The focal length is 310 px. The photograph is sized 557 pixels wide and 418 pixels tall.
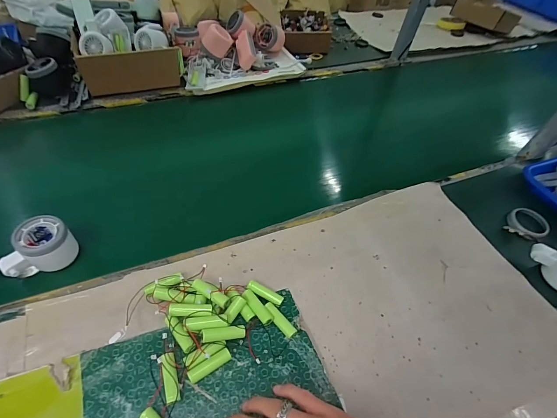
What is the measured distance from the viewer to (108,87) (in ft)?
2.125

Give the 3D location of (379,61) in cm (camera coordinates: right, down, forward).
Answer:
(26.9, -39.3, 86.5)

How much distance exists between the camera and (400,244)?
472mm

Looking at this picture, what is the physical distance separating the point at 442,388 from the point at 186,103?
2.251 feet

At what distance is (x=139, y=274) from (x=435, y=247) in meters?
0.430

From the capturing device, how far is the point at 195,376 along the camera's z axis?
315mm

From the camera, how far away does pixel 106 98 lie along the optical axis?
64.9 centimetres

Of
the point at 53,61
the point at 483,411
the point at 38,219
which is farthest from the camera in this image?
the point at 53,61

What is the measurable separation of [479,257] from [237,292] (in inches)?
14.22

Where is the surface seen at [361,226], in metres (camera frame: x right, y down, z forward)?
(0.127, 0.028, 0.480)

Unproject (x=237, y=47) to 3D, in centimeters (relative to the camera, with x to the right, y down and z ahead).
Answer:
(-10.0, -38.9, 76.6)

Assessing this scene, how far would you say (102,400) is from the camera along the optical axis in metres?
0.297

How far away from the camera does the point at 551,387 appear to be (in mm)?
352

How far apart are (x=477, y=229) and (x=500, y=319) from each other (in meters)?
0.156

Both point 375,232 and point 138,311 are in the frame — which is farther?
point 375,232

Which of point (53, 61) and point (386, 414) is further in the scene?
point (53, 61)

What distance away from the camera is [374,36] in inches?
37.78

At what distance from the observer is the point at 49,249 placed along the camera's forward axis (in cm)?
37.2

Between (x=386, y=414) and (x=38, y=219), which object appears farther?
(x=38, y=219)

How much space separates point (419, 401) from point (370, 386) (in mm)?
54

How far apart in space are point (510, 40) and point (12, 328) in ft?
4.669

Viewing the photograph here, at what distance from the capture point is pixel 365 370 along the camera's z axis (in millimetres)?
346

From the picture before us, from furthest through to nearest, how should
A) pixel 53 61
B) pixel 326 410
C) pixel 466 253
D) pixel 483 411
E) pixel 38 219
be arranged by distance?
pixel 53 61
pixel 466 253
pixel 38 219
pixel 483 411
pixel 326 410
